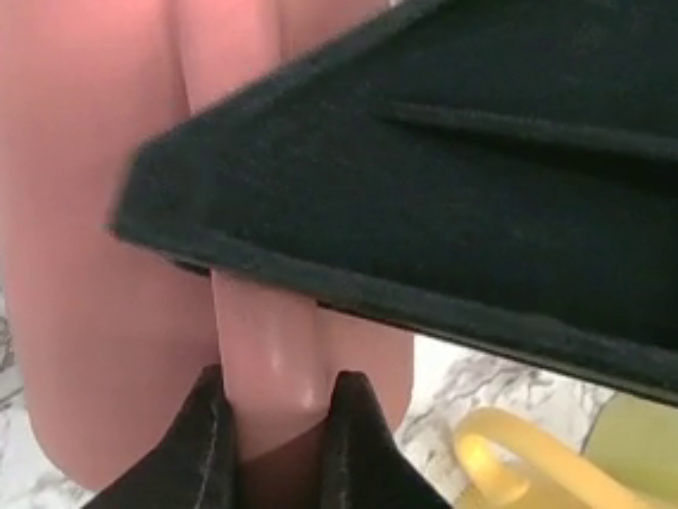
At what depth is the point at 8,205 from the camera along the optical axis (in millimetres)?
146

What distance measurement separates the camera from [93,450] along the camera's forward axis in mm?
157

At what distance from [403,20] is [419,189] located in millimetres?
20

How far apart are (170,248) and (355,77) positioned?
0.031m

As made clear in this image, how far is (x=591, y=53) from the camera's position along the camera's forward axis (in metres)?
0.107

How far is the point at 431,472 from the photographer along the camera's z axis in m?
0.364

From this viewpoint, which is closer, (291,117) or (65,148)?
(291,117)

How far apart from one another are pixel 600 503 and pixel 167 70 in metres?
0.236

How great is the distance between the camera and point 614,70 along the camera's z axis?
0.106 m

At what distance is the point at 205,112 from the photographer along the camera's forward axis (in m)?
0.117

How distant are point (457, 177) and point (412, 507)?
0.039 metres

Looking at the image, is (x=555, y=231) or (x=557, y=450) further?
(x=557, y=450)

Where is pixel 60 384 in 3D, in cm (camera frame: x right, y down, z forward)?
(-4.6, 2.2, 15.5)

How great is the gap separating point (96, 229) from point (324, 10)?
1.89 inches

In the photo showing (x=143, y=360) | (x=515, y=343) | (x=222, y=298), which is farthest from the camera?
(x=143, y=360)

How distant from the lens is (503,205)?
0.107 metres

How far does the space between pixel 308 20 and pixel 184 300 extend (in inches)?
1.82

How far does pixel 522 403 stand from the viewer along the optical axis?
15.38 inches

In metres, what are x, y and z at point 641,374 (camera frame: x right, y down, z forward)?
(0.030, 0.012, 0.092)

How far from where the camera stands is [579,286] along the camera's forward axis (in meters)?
0.104

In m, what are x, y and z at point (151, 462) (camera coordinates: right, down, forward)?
(-0.020, 0.023, 0.101)

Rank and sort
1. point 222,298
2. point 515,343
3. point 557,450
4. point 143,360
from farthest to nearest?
point 557,450 → point 143,360 → point 222,298 → point 515,343

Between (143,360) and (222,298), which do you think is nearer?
(222,298)
